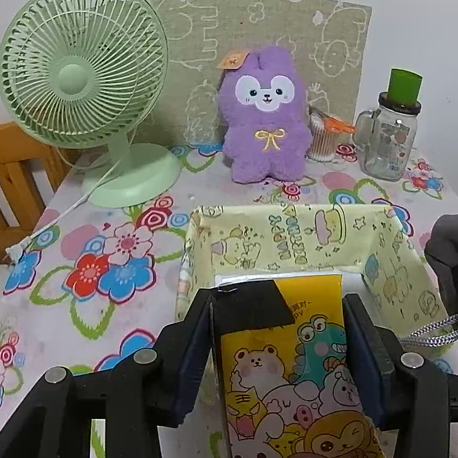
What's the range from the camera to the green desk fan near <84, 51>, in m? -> 0.245 meters
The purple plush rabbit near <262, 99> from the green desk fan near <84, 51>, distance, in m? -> 0.265 meters
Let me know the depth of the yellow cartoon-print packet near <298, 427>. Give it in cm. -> 8.0 centimeters
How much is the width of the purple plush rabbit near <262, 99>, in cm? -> 12.3 centimeters
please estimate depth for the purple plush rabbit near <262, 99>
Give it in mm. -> 441 millimeters
